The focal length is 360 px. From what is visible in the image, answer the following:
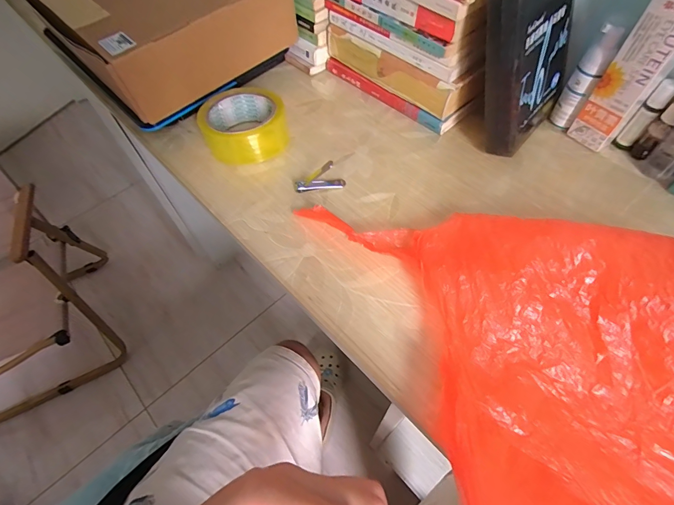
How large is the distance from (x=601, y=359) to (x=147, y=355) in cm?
109.8

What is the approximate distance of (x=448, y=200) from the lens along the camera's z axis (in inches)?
16.08

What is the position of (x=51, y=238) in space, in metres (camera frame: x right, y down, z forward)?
(-0.748, -0.037, 0.942)

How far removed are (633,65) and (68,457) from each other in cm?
166.0

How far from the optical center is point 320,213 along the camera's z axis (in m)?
0.376

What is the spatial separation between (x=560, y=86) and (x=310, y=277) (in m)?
0.397

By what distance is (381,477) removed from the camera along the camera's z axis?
869mm

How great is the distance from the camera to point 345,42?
0.493 m

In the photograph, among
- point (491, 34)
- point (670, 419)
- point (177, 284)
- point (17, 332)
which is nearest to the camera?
point (670, 419)

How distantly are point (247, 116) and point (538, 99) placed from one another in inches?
14.40

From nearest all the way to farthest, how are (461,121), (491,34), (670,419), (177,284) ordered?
1. (670,419)
2. (491,34)
3. (461,121)
4. (177,284)

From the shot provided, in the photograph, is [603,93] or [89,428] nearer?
[603,93]

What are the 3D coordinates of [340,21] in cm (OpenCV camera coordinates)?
(0.5, -31.6, 49.1)

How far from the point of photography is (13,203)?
0.877 m

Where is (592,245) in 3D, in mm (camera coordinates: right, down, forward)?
(212, -6, 298)

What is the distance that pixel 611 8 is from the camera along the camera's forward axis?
1.328 feet

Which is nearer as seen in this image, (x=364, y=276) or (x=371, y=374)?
(x=371, y=374)

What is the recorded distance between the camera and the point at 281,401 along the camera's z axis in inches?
18.94

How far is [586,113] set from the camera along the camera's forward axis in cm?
42.9

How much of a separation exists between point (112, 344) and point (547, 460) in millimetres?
1083

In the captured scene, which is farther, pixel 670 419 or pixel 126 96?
pixel 126 96

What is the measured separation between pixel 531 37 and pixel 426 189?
17.7cm

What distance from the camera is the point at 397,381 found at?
312mm
